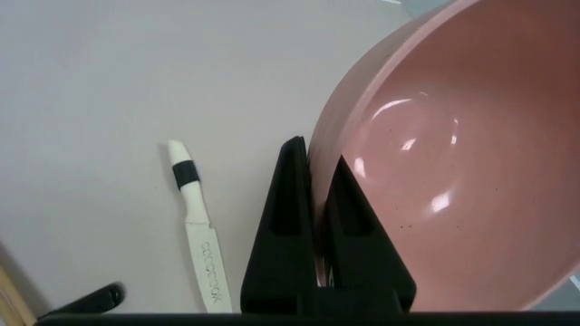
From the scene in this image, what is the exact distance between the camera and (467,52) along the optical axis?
0.119 meters

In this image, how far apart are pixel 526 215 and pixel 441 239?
39mm

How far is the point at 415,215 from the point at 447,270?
29mm

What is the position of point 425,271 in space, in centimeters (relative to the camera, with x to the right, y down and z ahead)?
(6.6, 5.1, 14.2)

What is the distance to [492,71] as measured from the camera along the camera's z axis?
12.4cm

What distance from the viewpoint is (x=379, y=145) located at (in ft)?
0.469

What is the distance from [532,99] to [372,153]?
2.80 inches

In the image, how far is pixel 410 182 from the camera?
0.147m

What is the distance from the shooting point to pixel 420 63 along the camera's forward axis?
123 mm

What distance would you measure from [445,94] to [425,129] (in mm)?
18

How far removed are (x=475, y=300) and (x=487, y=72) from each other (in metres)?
0.103

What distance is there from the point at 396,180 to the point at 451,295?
5.9cm

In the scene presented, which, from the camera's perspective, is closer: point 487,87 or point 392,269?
point 392,269

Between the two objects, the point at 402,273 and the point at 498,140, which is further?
the point at 498,140

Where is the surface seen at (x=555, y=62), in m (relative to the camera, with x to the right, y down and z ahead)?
(0.105, -0.041, 0.115)

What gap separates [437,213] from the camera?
148 mm

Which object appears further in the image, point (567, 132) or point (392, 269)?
point (567, 132)

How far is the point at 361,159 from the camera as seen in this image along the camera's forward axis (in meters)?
0.144

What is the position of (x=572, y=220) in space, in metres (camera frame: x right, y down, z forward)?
(0.123, 0.024, 0.126)

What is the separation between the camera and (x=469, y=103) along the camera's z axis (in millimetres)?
136

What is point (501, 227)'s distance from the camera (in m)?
0.140
